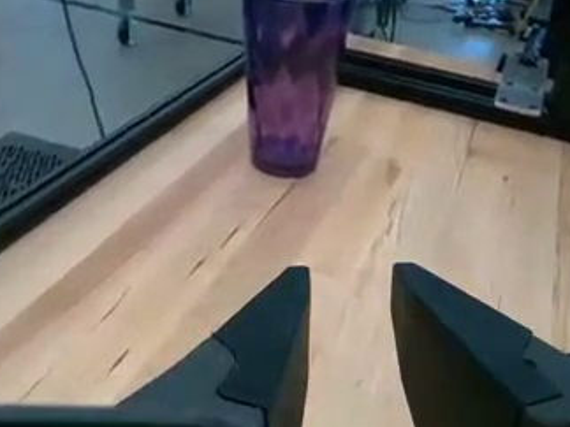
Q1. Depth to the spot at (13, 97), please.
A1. I'd estimate 230.7 cm.

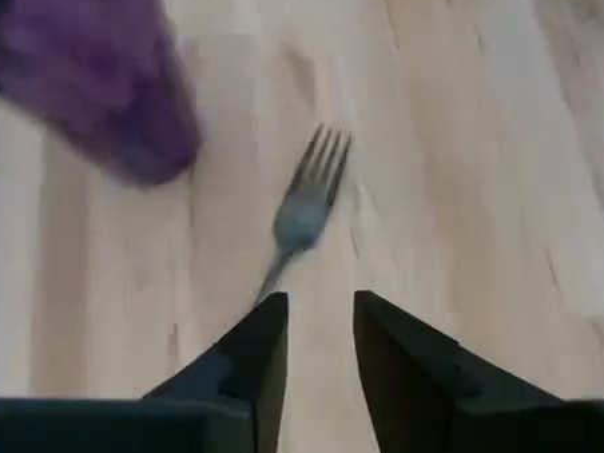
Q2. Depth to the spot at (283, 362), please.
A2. I'd estimate 8.2 cm.

